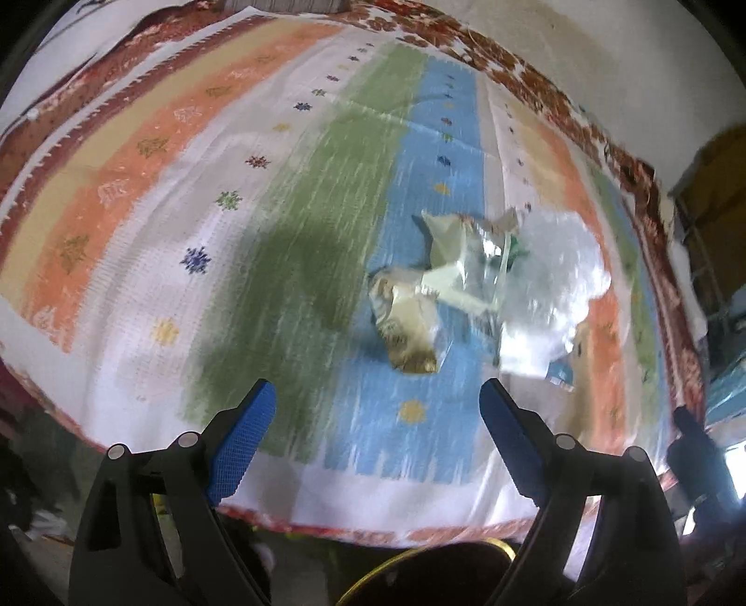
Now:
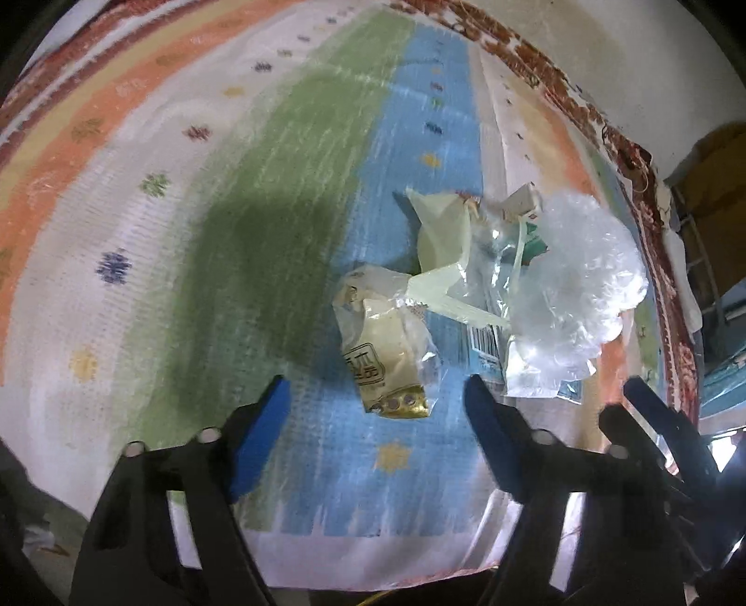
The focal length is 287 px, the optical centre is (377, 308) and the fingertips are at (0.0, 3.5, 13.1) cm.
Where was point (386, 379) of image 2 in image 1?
[408, 345]
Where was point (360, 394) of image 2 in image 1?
[388, 355]
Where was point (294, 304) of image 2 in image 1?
[341, 293]
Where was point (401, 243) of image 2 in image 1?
[418, 252]
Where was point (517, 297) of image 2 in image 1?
[504, 290]
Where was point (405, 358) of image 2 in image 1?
[421, 331]
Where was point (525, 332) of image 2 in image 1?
[514, 319]
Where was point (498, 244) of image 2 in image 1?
[488, 251]
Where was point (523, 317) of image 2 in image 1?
[511, 307]
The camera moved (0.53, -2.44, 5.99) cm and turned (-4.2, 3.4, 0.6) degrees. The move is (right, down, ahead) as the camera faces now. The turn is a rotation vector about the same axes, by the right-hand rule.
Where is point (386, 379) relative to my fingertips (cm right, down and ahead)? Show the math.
In image 1: (408, 345)
Lens distortion: small
Without the rotation = (408, 345) rotated by (4.2, -3.4, -0.6) degrees = (391, 323)
Shift in y = 323 − 379 = -56 px
Pixels from centre = 323 − 308 = 15 px
Depth = (focal length × move down − pixels from centre × move ahead) ÷ shift = (287 × (-2.44) − 15 × 5.99) ÷ (-56) = (-700.28 − 89.85) ÷ (-56) = -790.13 ÷ (-56) = 14.1 cm
Right of the camera = (x − centre x) × depth ÷ focal length = (386 − 377) × 14.1 ÷ 287 = 0.4 cm
Down from the camera = (y − centre y) × depth ÷ focal length = (379 − 308) × 14.1 ÷ 287 = 3.5 cm
From the fingertips = (right, down, depth) − fingertips = (0.4, 3.5, 14.1) − (0.0, 3.5, 13.1) = (0.4, 0.0, 1.0) cm
Between the fingers? maybe
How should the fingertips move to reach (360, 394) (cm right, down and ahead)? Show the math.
In image 1: (388, 355)
Lens distortion: small
Without the rotation = (388, 355) rotated by (4.2, -3.4, -0.6) degrees = (371, 334)
Shift in y = 334 − 394 = -60 px
Pixels from centre = 334 − 308 = 26 px
Depth = (focal length × move down − pixels from centre × move ahead) ÷ shift = (287 × (-2.44) − 26 × 5.99) ÷ (-60) = (-700.28 − 155.74) ÷ (-60) = -856.02 ÷ (-60) = 14.3 cm
Right of the camera = (x − centre x) × depth ÷ focal length = (360 − 377) × 14.3 ÷ 287 = -0.8 cm
Down from the camera = (y − centre y) × depth ÷ focal length = (394 − 308) × 14.3 ÷ 287 = 4.3 cm
From the fingertips = (right, down, depth) − fingertips = (-0.8, 4.3, 14.3) − (0.0, 3.5, 13.1) = (-0.8, 0.8, 1.2) cm
Between the fingers? maybe
